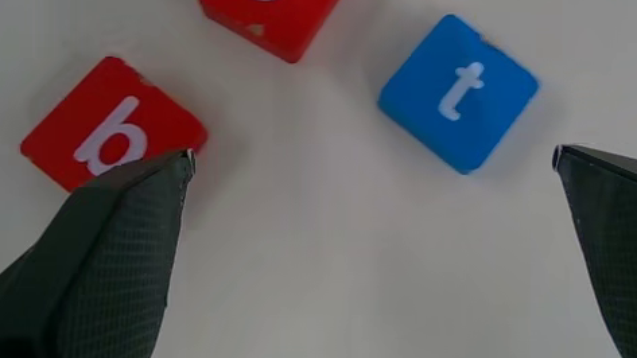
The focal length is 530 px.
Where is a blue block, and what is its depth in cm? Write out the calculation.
Location: (458, 92)
Edge pixels: (409, 56), (505, 130)
Apparent span = sqrt((505 - 409)**2 + (130 - 56)**2) = 121 px
Real span ~ 3.4 cm
Distance = focal length * real span / apparent span = 530 * 3.4 / 121 = 14.9 cm
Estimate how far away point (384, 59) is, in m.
0.167
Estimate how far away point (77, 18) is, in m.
0.166
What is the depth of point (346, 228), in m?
0.153
